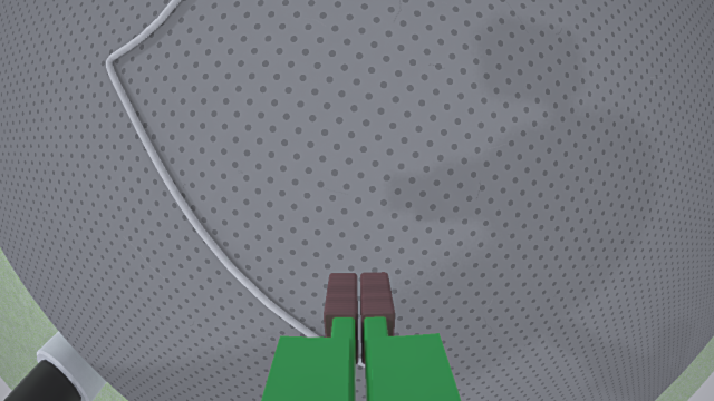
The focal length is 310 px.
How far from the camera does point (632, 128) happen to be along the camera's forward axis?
0.15m

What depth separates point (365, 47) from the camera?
0.14m

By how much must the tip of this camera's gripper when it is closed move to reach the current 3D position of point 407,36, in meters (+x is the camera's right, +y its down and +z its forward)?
(0.025, -0.115, 0.048)

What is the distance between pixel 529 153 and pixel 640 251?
15.4 cm

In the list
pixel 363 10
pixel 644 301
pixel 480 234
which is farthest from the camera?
pixel 644 301

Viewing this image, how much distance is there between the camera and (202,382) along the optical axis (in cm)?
20.9

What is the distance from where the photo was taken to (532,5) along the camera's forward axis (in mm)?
136

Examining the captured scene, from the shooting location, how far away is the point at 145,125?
15.3 cm

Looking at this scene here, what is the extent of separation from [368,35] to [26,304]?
2.23 metres

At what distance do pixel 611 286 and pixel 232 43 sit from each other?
0.32 metres

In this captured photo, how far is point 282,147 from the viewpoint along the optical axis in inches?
6.25

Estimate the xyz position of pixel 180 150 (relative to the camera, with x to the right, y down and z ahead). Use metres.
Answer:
(-0.101, -0.028, 0.158)

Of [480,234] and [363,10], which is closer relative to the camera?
[363,10]

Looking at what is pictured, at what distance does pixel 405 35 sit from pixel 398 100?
35mm

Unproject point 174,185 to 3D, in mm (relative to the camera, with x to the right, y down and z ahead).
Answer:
(-106, -9, 161)

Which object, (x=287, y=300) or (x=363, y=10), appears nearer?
(x=363, y=10)

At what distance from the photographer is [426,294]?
0.604ft

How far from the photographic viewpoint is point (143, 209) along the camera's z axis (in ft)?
0.55

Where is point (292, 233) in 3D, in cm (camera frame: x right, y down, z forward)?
(-3.6, 1.8, 17.2)

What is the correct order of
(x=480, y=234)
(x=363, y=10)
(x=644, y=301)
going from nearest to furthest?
(x=363, y=10)
(x=480, y=234)
(x=644, y=301)

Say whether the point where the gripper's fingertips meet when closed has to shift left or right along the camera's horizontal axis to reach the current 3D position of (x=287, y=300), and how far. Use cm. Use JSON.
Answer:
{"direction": "left", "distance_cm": 4.4}

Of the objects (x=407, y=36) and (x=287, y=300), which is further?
(x=287, y=300)

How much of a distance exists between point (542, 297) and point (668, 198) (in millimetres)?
149

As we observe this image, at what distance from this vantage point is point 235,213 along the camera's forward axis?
16.8cm

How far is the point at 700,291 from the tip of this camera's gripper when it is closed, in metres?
0.44

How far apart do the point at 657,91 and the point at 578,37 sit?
0.09 meters

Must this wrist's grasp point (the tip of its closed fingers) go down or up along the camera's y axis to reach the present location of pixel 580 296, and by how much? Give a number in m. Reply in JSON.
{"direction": "down", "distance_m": 0.043}
